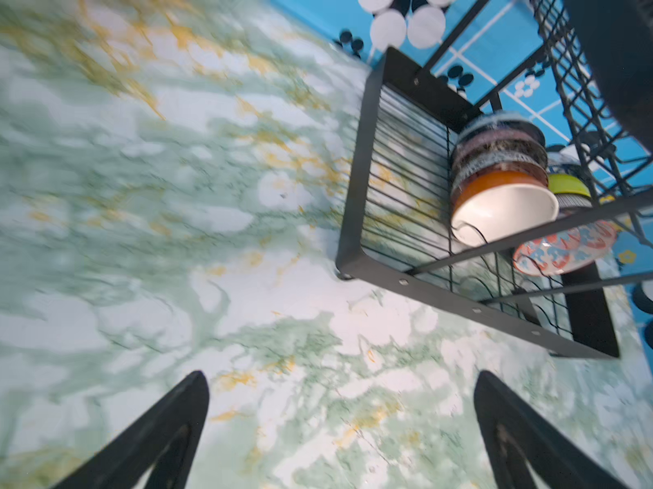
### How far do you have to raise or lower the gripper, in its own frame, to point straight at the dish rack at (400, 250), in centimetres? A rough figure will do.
down: 9

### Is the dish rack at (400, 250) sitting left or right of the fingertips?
right

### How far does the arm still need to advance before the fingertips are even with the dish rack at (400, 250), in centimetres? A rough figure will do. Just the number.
23

